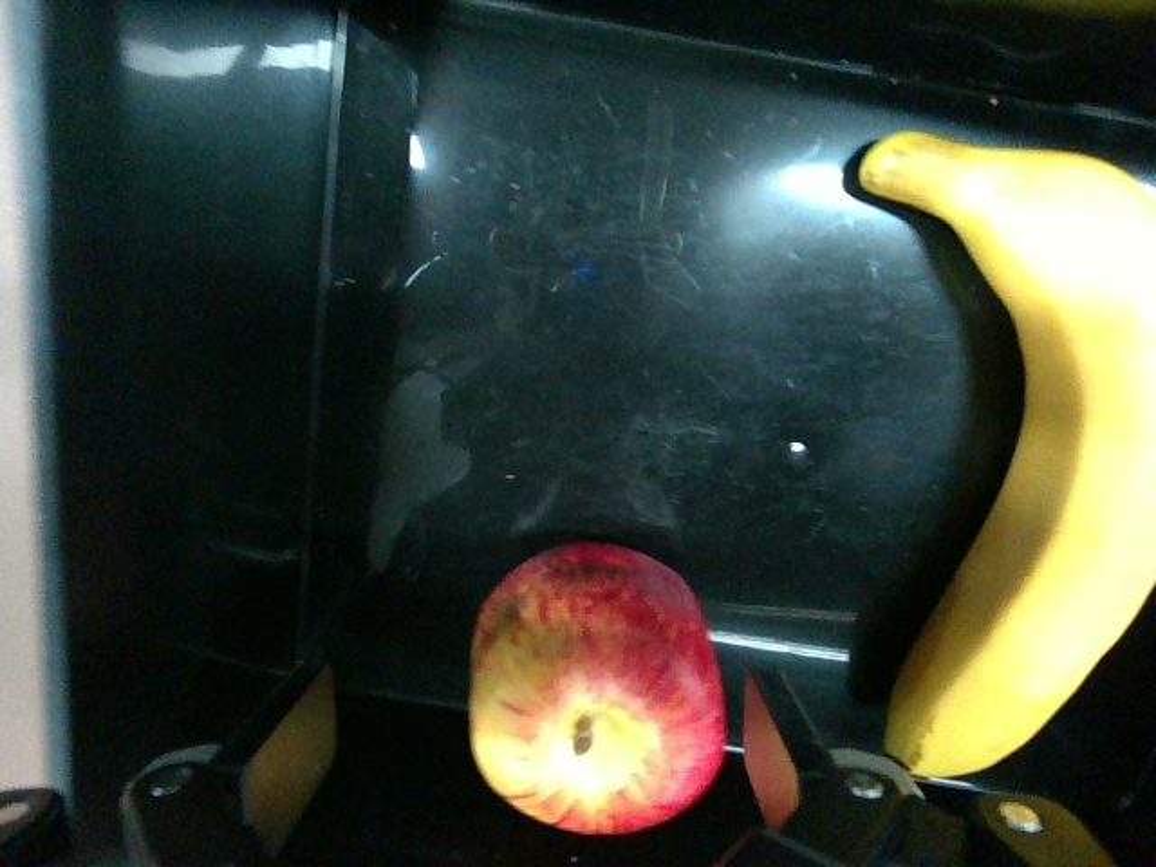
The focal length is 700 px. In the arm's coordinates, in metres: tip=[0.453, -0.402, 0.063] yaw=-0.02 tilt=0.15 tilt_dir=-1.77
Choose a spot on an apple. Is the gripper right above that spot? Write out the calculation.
Apple: pixel (596, 689)
Going straight down, the gripper lands at: (540, 698)
Offset right in the picture ~ 0.013 m
Offset up in the picture ~ 0.002 m
Picture right, in the arm's axes = (cos(yaw), sin(yaw)) = (cos(-0.02), sin(-0.02)) = (1.000, -0.020)
Picture up, in the arm's axes = (-sin(yaw), cos(yaw)) = (0.020, 1.000)
Move = offset right * picture right + offset up * picture up = 0.013 * (1.000, -0.020) + 0.002 * (0.020, 1.000) = (0.013, 0.002) m
New position = tip + move = (0.453, -0.402) + (0.013, 0.002) = (0.466, -0.400) m
Distance to move = sqrt(0.013**2 + 0.002**2) = 0.013 m
Lined up (within 0.02 m)? 0.013 < 0.02, so yes
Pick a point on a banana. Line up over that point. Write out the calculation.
Banana: pixel (1021, 454)
Going straight down, the gripper lands at: (540, 698)
Offset right in the picture ~ 0.135 m
Offset up in the picture ~ 0.046 m
Picture right, in the arm's axes = (cos(yaw), sin(yaw)) = (cos(-0.02), sin(-0.02)) = (1.000, -0.020)
Picture up, in the arm's axes = (-sin(yaw), cos(yaw)) = (0.020, 1.000)
Move = offset right * picture right + offset up * picture up = 0.135 * (1.000, -0.020) + 0.046 * (0.020, 1.000) = (0.136, 0.043) m
New position = tip + move = (0.453, -0.402) + (0.136, 0.043) = (0.589, -0.359) m
Distance to move = sqrt(0.136**2 + 0.043**2) = 0.143 m
Lined up already (within 0.02 m)? 0.143 >= 0.02, so no
